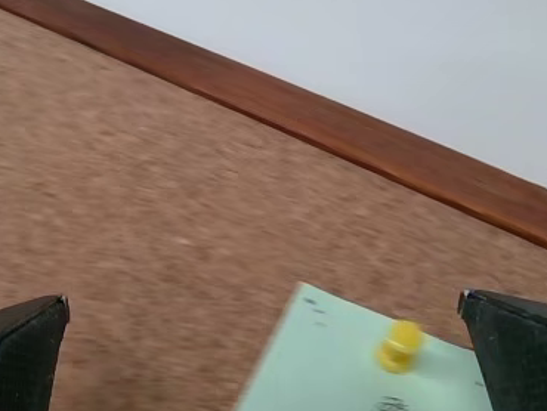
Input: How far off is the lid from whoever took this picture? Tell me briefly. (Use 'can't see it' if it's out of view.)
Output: can't see it
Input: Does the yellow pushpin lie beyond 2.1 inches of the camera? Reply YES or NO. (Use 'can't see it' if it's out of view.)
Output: YES
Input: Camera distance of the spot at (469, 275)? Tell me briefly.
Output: Its depth is about 5.4 inches.
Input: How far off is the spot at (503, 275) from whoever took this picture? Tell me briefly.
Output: It's about 5.4 inches away.
